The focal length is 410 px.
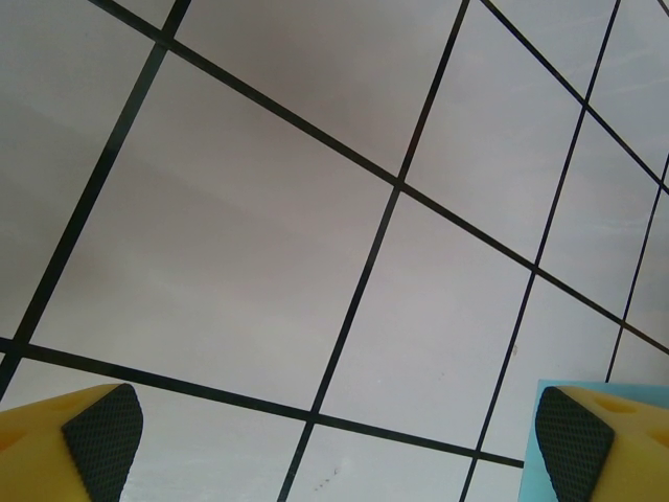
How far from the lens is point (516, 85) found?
205 mm

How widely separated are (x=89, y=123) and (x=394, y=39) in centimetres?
11.9

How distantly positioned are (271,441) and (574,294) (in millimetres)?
189

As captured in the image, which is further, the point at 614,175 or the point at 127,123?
the point at 614,175

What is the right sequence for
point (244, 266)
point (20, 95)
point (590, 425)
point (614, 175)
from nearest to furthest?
1. point (590, 425)
2. point (20, 95)
3. point (244, 266)
4. point (614, 175)

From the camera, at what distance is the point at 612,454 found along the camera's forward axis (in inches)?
2.76

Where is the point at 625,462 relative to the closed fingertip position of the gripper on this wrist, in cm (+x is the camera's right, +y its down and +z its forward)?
(4.6, 0.0, -2.7)

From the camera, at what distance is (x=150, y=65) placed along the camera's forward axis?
126 mm

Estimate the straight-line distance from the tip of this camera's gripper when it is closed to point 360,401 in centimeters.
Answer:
8.2

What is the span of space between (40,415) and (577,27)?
0.937ft

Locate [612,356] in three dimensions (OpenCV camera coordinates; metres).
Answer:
(0.178, 0.065, 0.261)

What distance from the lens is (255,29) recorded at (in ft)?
0.463

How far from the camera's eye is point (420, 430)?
7.38 inches

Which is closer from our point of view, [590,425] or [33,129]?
[590,425]

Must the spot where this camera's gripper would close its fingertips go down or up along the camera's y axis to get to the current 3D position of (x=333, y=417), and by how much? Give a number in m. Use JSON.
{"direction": "down", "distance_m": 0.032}

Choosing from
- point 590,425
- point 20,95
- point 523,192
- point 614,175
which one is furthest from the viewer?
point 614,175

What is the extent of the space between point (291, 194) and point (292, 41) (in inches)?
2.15

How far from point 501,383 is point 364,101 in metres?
0.155

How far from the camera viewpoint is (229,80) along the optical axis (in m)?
0.138

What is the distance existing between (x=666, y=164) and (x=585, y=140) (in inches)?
3.76

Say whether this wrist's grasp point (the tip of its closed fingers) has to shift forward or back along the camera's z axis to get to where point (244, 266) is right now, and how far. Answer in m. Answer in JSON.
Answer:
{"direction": "forward", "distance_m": 0.050}

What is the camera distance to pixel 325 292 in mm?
160

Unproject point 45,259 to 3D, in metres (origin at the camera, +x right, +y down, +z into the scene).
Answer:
(-0.081, 0.002, 0.116)

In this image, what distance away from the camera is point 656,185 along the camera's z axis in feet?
0.904

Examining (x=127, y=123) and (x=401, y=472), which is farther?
(x=401, y=472)

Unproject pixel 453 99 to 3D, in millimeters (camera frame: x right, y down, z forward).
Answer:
(54, -69, 185)

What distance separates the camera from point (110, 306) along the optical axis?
12.5 centimetres
